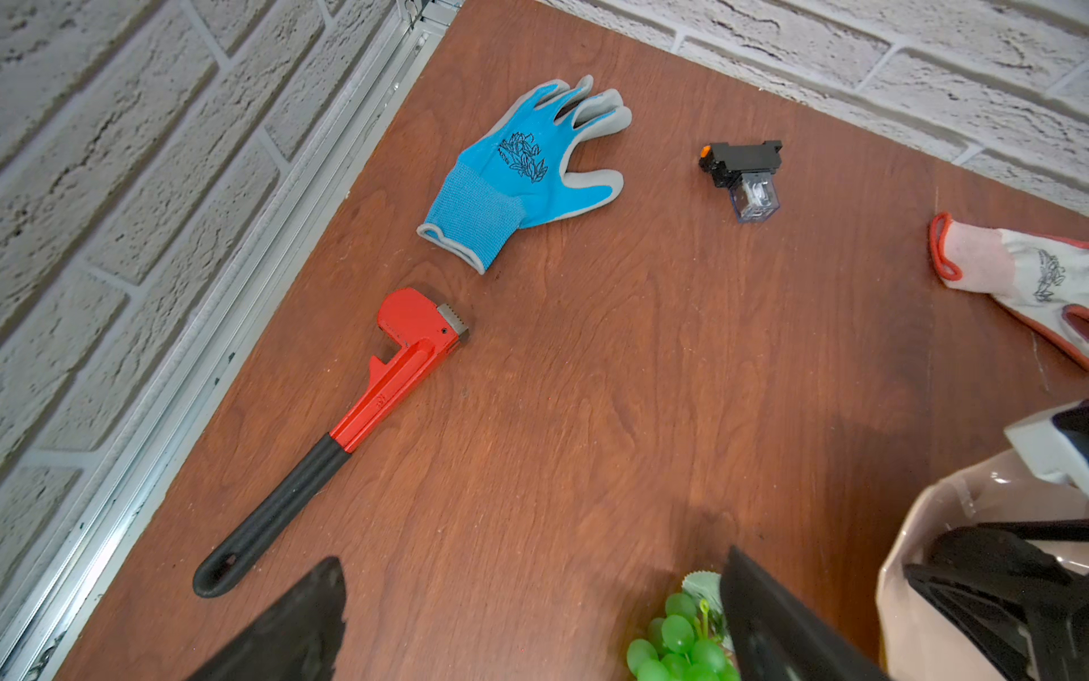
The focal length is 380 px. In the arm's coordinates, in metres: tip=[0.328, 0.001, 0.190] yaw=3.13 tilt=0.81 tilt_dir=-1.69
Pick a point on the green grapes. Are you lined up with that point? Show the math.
Green grapes: at (678, 648)
Going straight down, the gripper lands at: (509, 516)
Error right in the image: about 0.101 m
Error up in the image: about -0.067 m
Image right, in the arm's axes = (cos(yaw), sin(yaw)) = (cos(3.13), sin(3.13)) = (-1.000, 0.012)
Image up, in the arm's axes = (-sin(yaw), cos(yaw)) = (-0.012, -1.000)
Move = error right * image right + error up * image up = 0.101 * (-1.000, 0.012) + (-0.067) * (-0.012, -1.000) = (-0.100, 0.068) m
New position = tip + move = (0.328, 0.001) + (-0.100, 0.068) = (0.228, 0.069) m
Length of the move = sqrt((-0.100)^2 + 0.068^2) = 0.121 m
Lined up (within 0.02 m)? 0.121 >= 0.02, so no
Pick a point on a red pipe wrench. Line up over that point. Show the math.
Red pipe wrench: at (401, 366)
Going straight down, the gripper lands at: (509, 516)
Error right in the image: about -0.080 m
Error up in the image: about 0.095 m
Image right, in the arm's axes = (cos(yaw), sin(yaw)) = (cos(3.13), sin(3.13)) = (-1.000, 0.012)
Image up, in the arm's axes = (-sin(yaw), cos(yaw)) = (-0.012, -1.000)
Move = error right * image right + error up * image up = -0.080 * (-1.000, 0.012) + 0.095 * (-0.012, -1.000) = (0.079, -0.096) m
New position = tip + move = (0.328, 0.001) + (0.079, -0.096) = (0.407, -0.095) m
Length of the move = sqrt(0.079^2 + (-0.096)^2) = 0.124 m
Lined up to begin with (within 0.02 m)? 0.124 >= 0.02, so no
